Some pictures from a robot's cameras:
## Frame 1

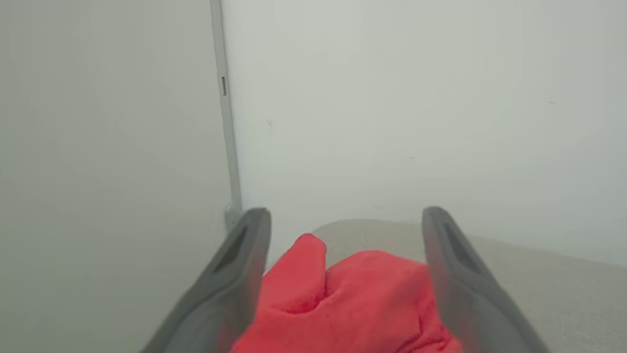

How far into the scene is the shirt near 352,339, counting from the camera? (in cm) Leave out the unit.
24.9
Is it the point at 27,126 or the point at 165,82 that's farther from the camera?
point at 165,82
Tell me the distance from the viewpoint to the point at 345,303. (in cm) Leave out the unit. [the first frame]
27.3
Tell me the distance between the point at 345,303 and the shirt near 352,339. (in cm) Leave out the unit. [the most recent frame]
2.9
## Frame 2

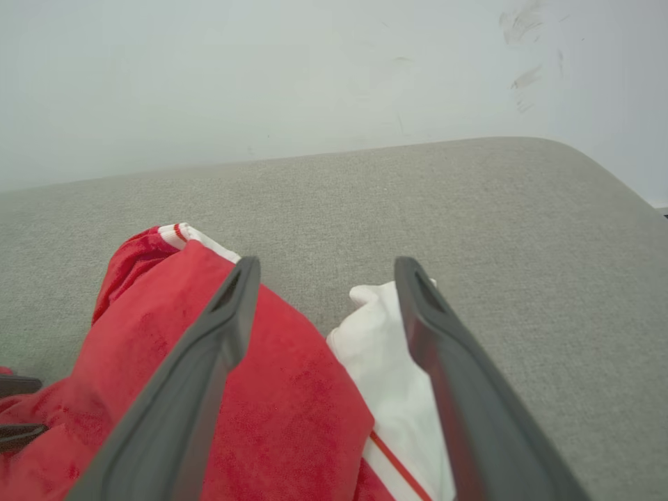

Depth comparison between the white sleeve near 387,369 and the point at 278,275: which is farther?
point at 278,275
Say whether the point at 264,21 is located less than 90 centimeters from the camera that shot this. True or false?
true
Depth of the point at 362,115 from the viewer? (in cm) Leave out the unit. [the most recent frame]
58.1
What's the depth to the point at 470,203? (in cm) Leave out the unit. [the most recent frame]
33.6
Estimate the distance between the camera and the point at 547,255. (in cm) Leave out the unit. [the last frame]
28.1
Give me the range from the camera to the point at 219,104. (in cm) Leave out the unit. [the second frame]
55.3
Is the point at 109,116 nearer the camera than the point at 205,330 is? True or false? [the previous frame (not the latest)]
false
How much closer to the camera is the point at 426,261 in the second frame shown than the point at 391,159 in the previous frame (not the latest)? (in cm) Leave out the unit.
41.1
